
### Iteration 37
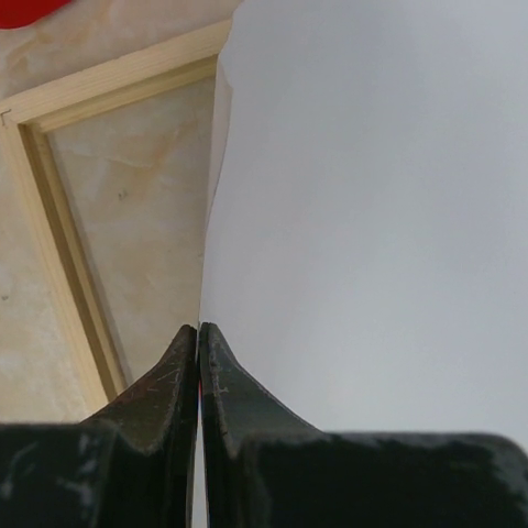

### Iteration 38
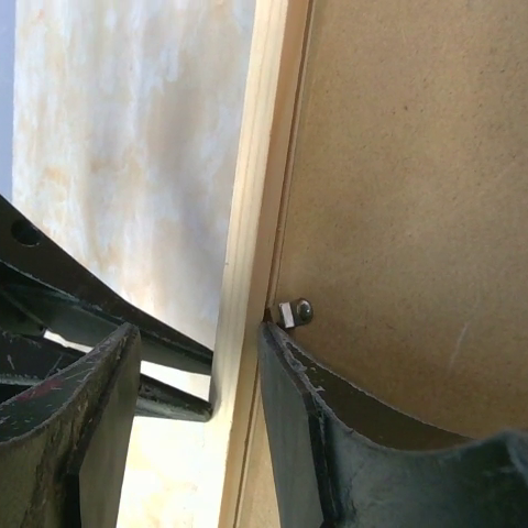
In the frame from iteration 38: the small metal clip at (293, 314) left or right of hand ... Right

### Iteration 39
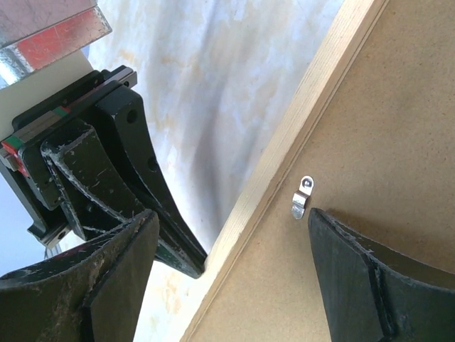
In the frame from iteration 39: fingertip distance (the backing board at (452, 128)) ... 9.9cm

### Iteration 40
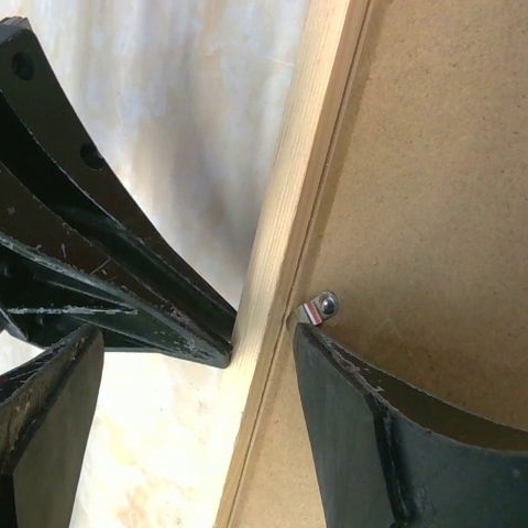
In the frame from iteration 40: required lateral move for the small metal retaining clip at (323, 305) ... Right
